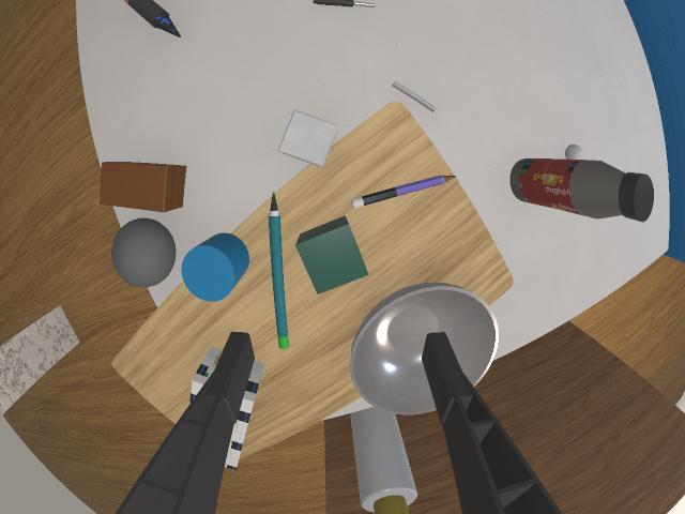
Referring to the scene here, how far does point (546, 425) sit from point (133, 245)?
0.718 m

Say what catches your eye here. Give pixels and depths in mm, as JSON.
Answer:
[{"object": "ball", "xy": [143, 253], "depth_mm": 187}, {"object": "block", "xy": [308, 138], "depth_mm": 191}, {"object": "pen", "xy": [277, 274], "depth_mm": 242}, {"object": "pencil", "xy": [399, 191], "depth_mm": 231}, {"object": "cylinder", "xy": [215, 267], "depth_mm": 201}, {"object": "cube", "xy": [331, 255], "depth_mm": 208}]

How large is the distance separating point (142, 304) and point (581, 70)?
1534 mm

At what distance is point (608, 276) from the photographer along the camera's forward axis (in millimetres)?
280

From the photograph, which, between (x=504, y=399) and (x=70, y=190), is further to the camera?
(x=70, y=190)

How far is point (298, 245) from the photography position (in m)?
0.205

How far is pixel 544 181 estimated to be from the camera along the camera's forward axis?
190mm

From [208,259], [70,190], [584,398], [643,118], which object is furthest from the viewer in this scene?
[70,190]

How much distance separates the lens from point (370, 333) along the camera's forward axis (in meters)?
0.260

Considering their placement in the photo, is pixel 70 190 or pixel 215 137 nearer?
pixel 215 137

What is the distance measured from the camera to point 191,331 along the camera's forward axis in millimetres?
264

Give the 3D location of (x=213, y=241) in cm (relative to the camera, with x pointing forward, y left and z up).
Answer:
(20.9, 9.8, 1.2)

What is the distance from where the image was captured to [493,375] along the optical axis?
63.4 cm

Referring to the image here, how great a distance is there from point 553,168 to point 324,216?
0.624ft

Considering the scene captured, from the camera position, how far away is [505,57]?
0.206m

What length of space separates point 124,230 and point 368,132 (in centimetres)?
21.0

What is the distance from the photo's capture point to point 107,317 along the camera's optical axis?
112.0 cm

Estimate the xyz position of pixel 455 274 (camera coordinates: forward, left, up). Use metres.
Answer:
(0.262, -0.105, -0.016)
